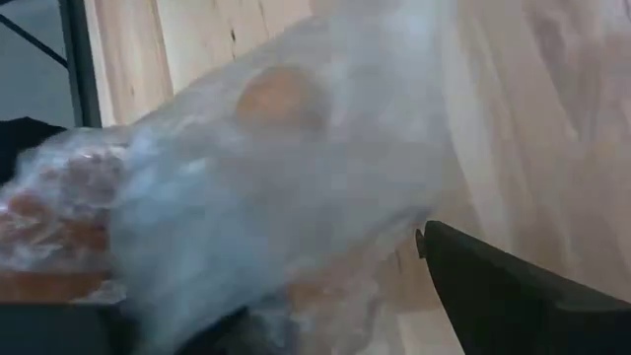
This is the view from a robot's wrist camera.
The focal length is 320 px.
Operator: Say the depth of the point at (516, 307). I need it in cm.
Robot: 6.4
Operator: Is the point at (494, 333) less than 10 cm out from the lens? Yes or no?
Robot: Yes
Operator: Determine the distance from the point at (490, 340) to the point at (427, 248). I need it in cm.
Robot: 3.5
